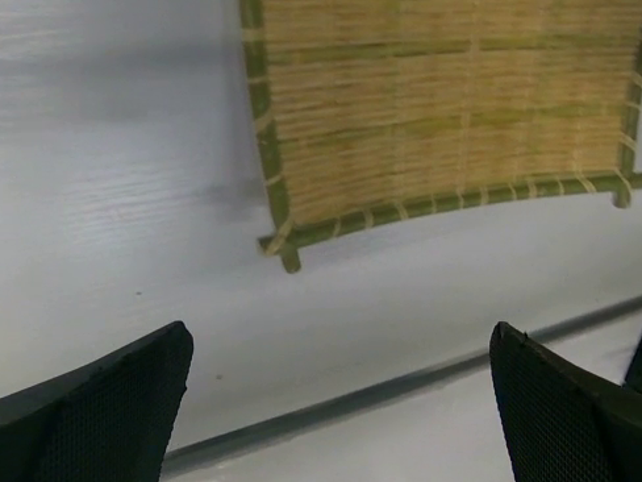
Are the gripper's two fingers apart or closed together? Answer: The gripper's fingers are apart.
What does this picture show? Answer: A woven, tan mat-like object with a green frame lies on a pale surface, with two black gripper fingers in the foreground.
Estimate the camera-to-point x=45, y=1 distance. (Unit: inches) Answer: About 6.8 in
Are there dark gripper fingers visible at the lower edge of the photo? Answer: Yes, two of them.
